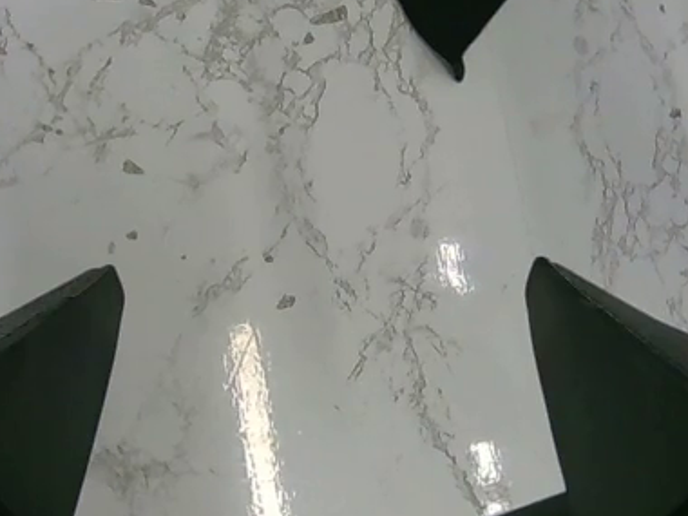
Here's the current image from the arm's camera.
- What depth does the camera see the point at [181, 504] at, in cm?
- 34.4 cm.
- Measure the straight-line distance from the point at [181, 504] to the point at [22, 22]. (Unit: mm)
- 244 mm.
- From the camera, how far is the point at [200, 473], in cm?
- 34.9 cm.
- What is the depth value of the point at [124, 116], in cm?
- 34.8 cm.
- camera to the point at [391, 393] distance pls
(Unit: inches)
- 15.7 in.
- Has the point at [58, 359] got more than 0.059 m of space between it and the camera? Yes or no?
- Yes.
